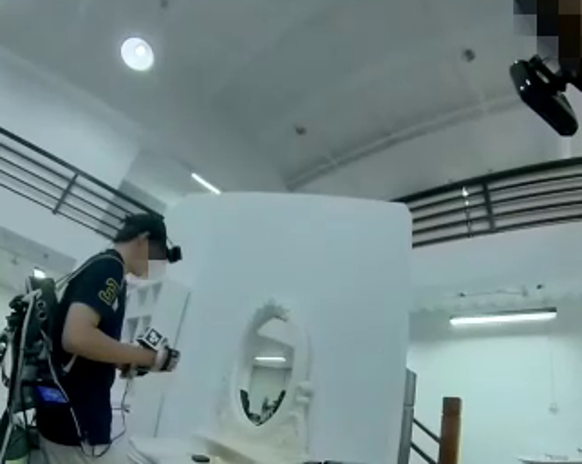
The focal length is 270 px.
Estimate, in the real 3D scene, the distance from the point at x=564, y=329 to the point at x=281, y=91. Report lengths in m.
5.58 meters.
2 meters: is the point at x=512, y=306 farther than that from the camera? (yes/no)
Yes.
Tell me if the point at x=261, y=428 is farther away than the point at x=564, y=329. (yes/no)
No.
